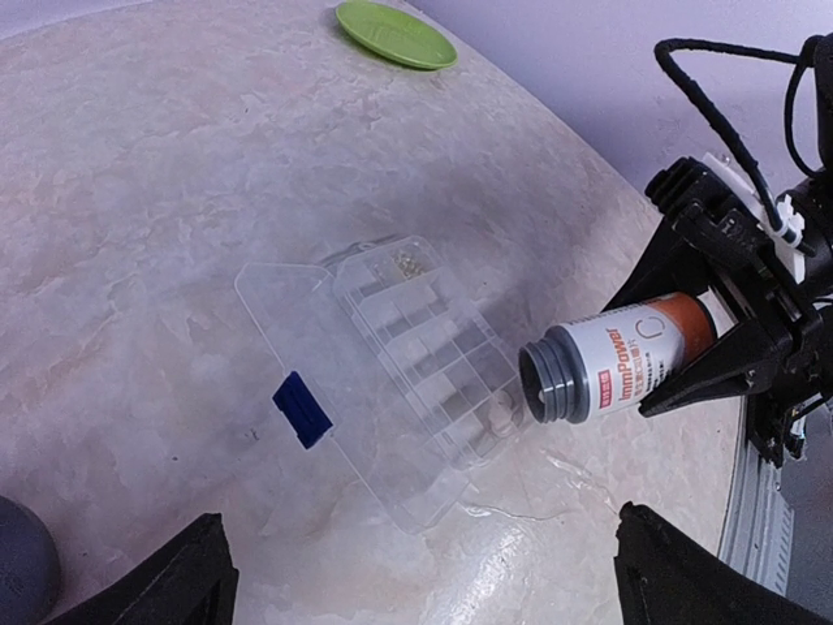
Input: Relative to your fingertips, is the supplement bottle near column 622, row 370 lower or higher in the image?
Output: In the image, the supplement bottle near column 622, row 370 appears higher than the fingertips.
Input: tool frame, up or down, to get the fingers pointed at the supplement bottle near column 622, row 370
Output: Shift down.
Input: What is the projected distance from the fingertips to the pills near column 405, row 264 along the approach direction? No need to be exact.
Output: 20 cm forward.
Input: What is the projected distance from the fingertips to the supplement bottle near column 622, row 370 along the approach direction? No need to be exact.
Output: 10 cm forward.
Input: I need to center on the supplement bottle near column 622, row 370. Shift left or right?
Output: Right, judging by the image.
